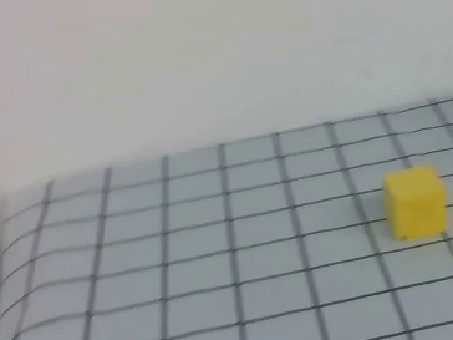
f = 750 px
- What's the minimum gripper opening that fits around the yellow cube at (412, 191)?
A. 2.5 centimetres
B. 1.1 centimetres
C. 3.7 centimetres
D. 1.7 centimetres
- C.
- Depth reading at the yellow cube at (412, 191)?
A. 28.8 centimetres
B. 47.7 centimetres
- B.
